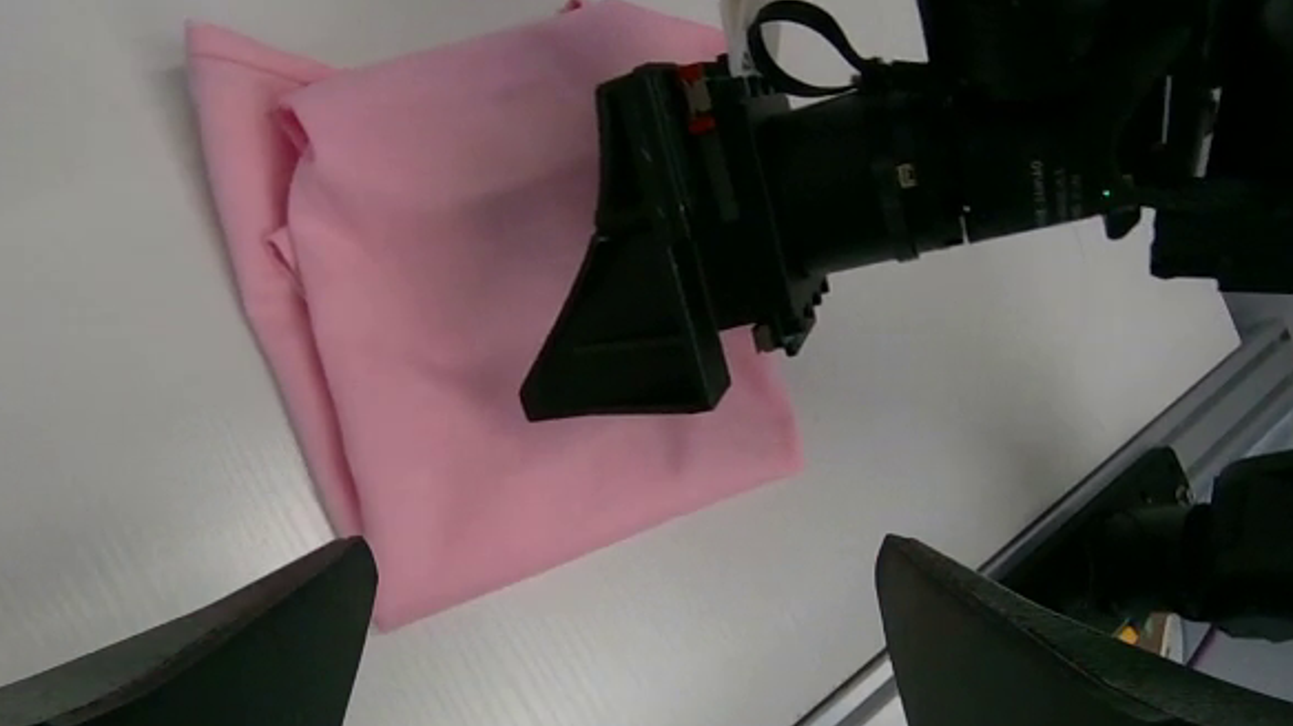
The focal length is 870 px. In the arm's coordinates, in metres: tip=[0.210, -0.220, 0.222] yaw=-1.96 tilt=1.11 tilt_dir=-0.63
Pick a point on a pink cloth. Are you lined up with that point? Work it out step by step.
Pink cloth: at (408, 198)
Where the gripper would land if lowered straight down: (386, 580)
Offset right in the image ≈ 0.000 m
Offset up in the image ≈ 0.156 m
Image right, in the arm's axes = (cos(yaw), sin(yaw)) = (cos(-1.96), sin(-1.96)) = (-0.379, -0.925)
Image up, in the arm's axes = (-sin(yaw), cos(yaw)) = (0.925, -0.379)
Move = offset right × image right + offset up × image up = 0.000 × (-0.379, -0.925) + 0.156 × (0.925, -0.379) = (0.144, -0.059) m
New position = tip + move = (0.210, -0.220) + (0.144, -0.059) = (0.354, -0.279) m
Length of the move = √(0.144² + (-0.059)²) = 0.156 m
Lined up (within 0.02 m)? 0.156 ≥ 0.02, so no
